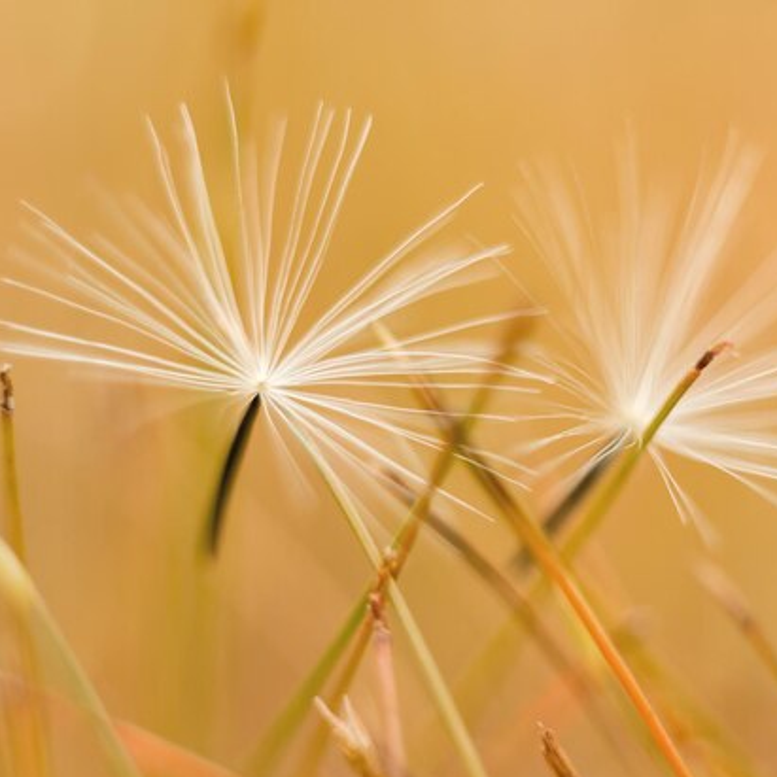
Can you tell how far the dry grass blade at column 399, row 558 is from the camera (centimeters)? 5.2
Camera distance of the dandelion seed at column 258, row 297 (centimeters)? 6.0
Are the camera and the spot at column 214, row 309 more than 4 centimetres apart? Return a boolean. True
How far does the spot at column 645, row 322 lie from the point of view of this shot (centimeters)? 6.3
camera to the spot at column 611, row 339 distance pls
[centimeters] 6.2
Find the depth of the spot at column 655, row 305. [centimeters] 6.4
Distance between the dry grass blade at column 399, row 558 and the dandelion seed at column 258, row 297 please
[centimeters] 1.1
